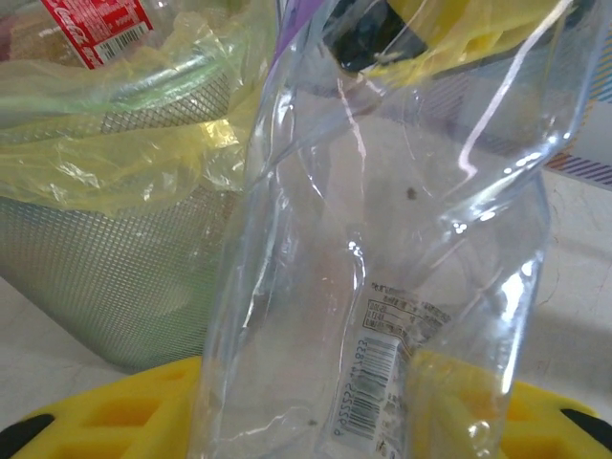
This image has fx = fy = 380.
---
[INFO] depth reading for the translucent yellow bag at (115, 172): 174 mm
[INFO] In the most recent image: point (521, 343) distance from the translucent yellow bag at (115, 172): 364 mm
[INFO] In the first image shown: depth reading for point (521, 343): 347 mm
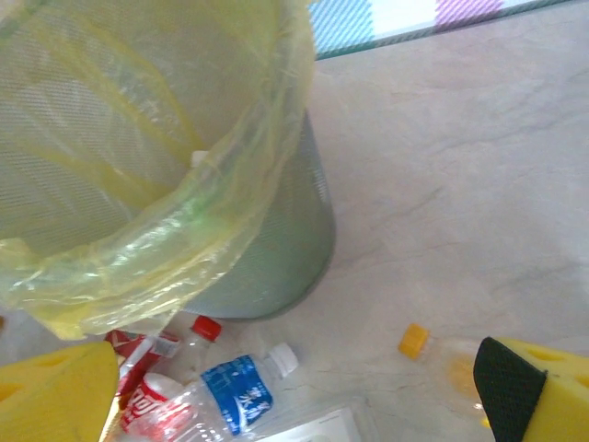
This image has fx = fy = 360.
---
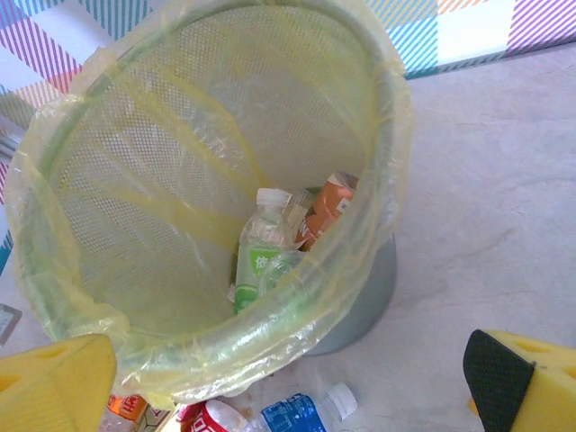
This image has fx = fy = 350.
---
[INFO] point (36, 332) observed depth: 585 mm
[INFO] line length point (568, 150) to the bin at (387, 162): 370 mm
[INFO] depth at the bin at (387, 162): 159 mm
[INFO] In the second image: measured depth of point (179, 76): 363 mm
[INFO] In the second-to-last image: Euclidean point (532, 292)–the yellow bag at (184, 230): 346 mm
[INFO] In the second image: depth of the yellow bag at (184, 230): 166 mm
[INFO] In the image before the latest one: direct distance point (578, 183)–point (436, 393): 265 mm
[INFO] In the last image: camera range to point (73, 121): 277 mm
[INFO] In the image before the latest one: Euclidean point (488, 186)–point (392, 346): 208 mm
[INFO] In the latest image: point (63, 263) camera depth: 227 mm
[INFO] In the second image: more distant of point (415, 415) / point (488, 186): Point (488, 186)
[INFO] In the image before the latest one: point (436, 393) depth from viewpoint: 339 mm
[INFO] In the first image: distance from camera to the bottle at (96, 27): 208 mm
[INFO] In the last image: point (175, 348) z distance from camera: 156 mm
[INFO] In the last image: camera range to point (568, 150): 399 mm
